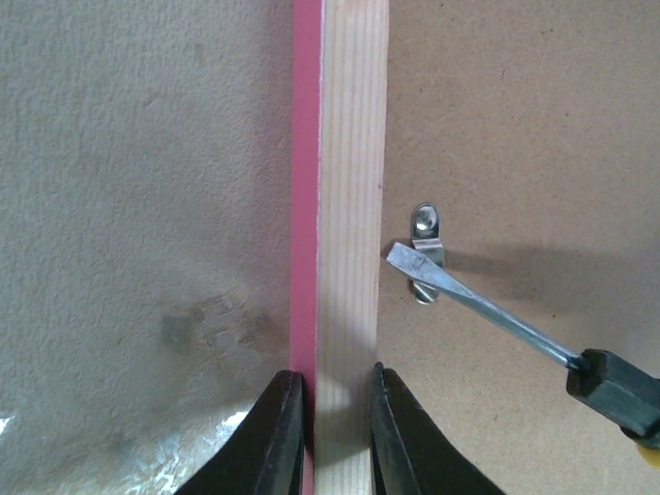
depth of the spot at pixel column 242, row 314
3.8 inches.
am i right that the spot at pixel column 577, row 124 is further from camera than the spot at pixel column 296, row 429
Yes.
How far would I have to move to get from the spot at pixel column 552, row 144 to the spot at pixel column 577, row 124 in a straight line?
0.5 inches.
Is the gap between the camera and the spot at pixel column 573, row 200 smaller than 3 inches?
No.
